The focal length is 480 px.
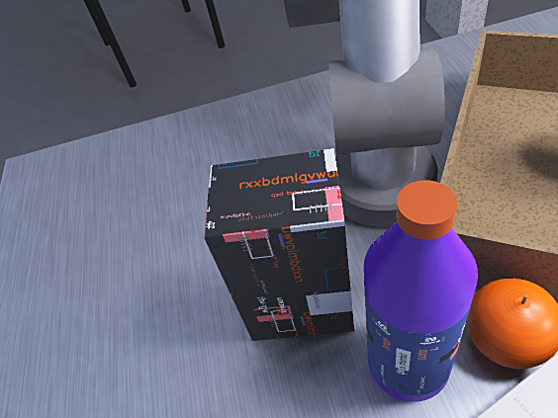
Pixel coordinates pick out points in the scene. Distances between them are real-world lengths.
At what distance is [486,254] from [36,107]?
1.878 m

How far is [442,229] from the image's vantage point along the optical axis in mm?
248

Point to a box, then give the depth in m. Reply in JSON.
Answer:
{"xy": [282, 243], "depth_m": 0.329}

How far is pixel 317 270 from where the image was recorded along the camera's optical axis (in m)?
0.356

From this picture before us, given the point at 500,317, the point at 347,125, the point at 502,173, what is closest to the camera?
the point at 500,317

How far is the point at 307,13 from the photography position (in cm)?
47.2

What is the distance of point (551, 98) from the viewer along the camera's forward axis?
0.580 m

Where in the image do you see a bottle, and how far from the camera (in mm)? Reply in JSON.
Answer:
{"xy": [418, 293], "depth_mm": 274}

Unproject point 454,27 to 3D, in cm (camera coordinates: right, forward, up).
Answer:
(57.9, 160.2, 60.0)

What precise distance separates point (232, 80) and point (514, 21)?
1.196 meters

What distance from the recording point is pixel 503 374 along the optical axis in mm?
393

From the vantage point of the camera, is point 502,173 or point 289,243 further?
point 502,173

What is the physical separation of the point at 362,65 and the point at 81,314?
366mm

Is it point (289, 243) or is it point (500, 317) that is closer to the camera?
point (289, 243)

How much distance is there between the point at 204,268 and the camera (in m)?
0.506

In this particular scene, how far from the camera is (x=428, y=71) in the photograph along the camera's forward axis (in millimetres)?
402

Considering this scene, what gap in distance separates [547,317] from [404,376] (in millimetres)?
113

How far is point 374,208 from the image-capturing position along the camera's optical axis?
18.90 inches

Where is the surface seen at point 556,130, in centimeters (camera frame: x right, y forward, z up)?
(31.1, 54.6, 8.8)
